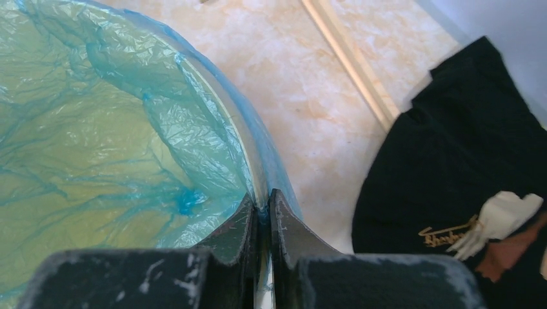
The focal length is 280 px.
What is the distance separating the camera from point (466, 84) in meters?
0.38

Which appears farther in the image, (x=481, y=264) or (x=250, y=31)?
(x=250, y=31)

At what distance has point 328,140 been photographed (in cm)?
40.3

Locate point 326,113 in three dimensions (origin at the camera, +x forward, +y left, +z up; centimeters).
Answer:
(40.7, -7.7, 6.2)

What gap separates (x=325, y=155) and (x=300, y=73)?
126 millimetres

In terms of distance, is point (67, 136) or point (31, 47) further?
point (67, 136)

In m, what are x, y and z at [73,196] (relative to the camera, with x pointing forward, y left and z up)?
(0.219, 0.158, -0.031)

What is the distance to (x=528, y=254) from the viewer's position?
0.27m

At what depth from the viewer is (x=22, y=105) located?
7.79 inches

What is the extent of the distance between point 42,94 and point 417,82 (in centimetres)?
45.1

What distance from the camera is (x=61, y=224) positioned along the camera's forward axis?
21.3 cm

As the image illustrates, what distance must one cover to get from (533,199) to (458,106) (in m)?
0.16

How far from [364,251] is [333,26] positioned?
0.30 metres

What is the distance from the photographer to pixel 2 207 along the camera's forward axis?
0.20 metres

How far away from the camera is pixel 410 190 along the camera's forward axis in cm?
36.1

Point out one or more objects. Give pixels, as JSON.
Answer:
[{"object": "bag film", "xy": [129, 123]}]

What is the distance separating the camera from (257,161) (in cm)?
13.3

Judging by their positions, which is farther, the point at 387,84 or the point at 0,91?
the point at 387,84
